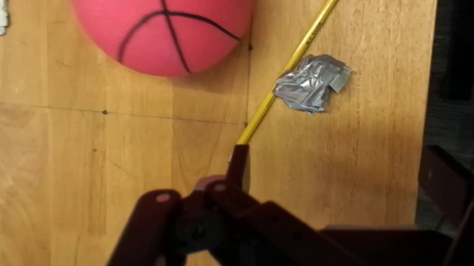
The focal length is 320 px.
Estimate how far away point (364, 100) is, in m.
0.250
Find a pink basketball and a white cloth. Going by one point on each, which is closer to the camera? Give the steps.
Pink basketball: pixel (163, 4), depth ≈ 18.9 cm
White cloth: pixel (3, 18), depth ≈ 34.3 cm
Depths: 18.9 < 34.3
Closer: pink basketball
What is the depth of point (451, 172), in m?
0.133
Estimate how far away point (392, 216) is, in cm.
25.3
